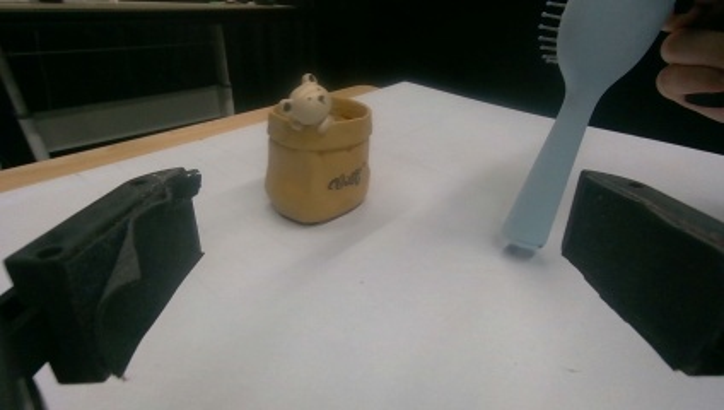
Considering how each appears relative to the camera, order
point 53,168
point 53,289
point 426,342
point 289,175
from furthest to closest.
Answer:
point 53,168
point 289,175
point 426,342
point 53,289

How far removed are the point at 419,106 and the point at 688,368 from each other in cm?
52.4

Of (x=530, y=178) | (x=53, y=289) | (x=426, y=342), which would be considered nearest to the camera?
(x=53, y=289)

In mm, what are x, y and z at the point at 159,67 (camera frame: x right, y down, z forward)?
(-828, -565, 1509)

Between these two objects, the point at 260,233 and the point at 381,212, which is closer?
the point at 260,233

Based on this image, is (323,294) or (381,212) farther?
(381,212)

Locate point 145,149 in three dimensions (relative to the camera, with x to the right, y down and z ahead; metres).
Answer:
(-0.236, -0.061, 0.402)

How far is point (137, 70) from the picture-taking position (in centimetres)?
146.3

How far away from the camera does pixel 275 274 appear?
230mm

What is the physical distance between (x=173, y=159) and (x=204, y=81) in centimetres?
147.0

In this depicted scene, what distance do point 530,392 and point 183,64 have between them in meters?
1.762

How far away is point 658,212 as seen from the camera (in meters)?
0.068

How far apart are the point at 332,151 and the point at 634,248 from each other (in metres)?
0.199

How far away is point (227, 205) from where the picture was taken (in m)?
0.296

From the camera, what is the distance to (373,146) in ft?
1.356

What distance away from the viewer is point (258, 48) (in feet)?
6.435

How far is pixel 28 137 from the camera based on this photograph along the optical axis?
1.252m

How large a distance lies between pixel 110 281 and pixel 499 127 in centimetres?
50.1

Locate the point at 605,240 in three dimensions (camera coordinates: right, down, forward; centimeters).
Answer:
(5.3, 0.8, 7.9)

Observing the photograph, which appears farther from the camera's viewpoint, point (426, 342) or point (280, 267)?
point (280, 267)

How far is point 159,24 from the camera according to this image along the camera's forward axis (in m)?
1.026

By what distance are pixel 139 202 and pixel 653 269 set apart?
0.098 meters

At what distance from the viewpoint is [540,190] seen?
0.753 feet
